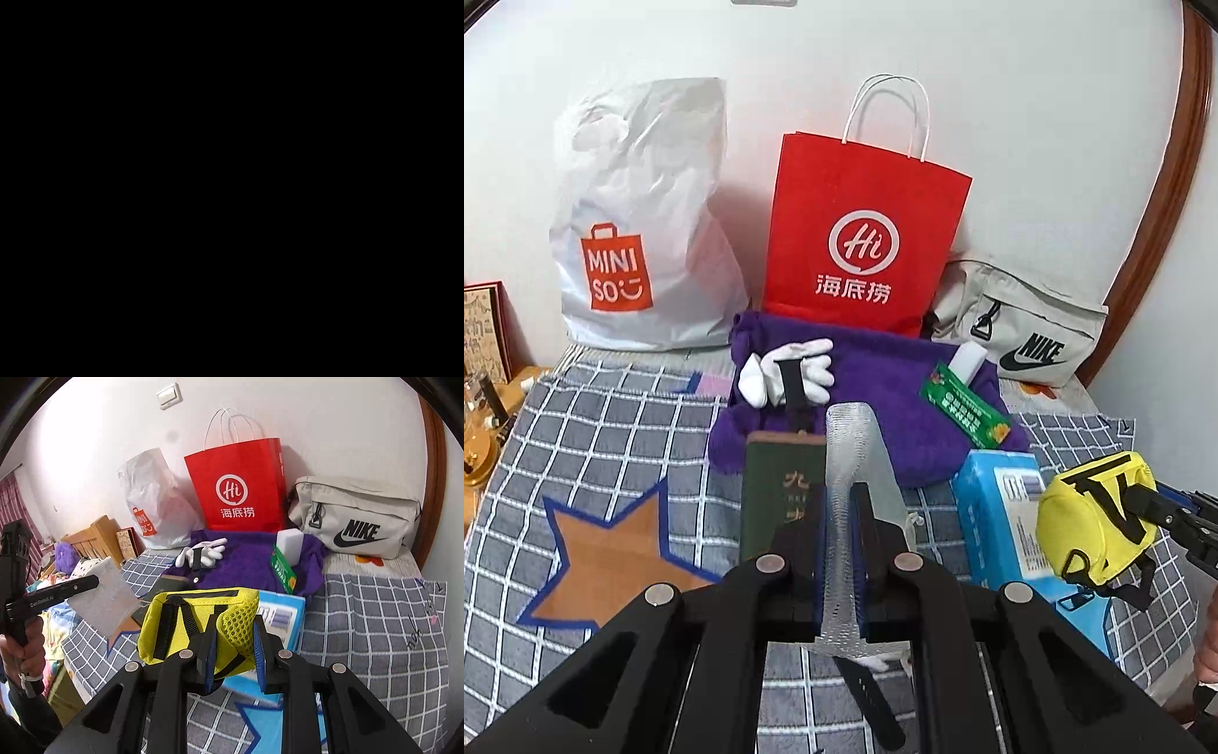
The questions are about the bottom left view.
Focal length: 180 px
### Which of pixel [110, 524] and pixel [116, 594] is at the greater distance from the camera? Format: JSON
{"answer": "pixel [110, 524]"}

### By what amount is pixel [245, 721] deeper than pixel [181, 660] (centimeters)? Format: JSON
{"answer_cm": 11.1}

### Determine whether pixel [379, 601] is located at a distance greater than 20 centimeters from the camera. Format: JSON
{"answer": true}

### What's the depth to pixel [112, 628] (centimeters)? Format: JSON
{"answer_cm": 20.2}

